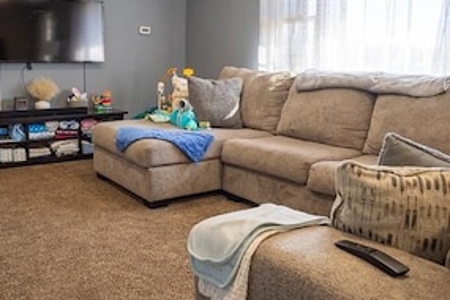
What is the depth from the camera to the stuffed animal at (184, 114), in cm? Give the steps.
Edges: (184, 99), (184, 130)
Real size parallel to the image plane ≈ 25.7 cm
Size in pixels = 130 - 99 = 31 px
Focal length ≈ 460 px
Distance from the camera = focal length * real size / size in pixels = 460 * 25.7 / 31 = 381.4 cm
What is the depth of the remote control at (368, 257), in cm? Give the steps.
Edges: (338, 240), (405, 276)
Real size parallel to the image plane ≈ 15.4 cm
Size in pixels = sqrt((405 - 338)^2 + (276 - 240)^2) = 76 px
Distance from the camera = focal length * real size / size in pixels = 460 * 15.4 / 76 = 93.2 cm
